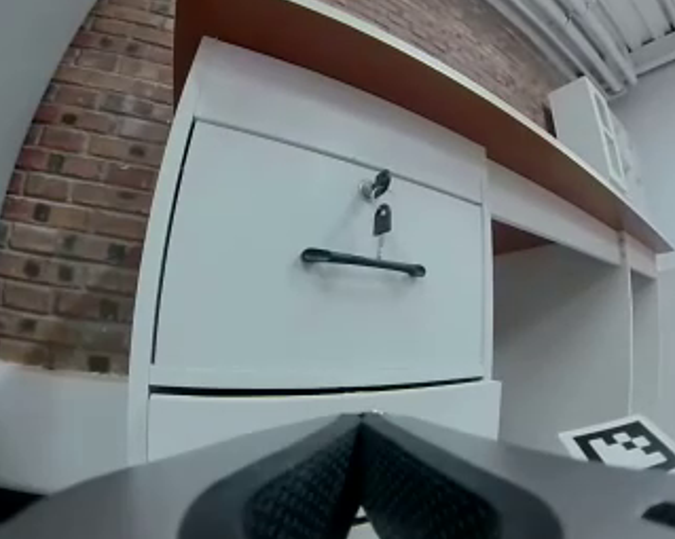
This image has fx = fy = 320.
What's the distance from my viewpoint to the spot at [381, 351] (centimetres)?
25.1 cm
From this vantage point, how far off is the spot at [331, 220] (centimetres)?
24.3 cm
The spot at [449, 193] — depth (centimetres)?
30.6 cm
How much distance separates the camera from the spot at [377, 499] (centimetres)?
9.4 cm
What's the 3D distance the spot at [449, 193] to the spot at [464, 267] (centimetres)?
7.6 cm
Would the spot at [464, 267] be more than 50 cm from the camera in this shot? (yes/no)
no
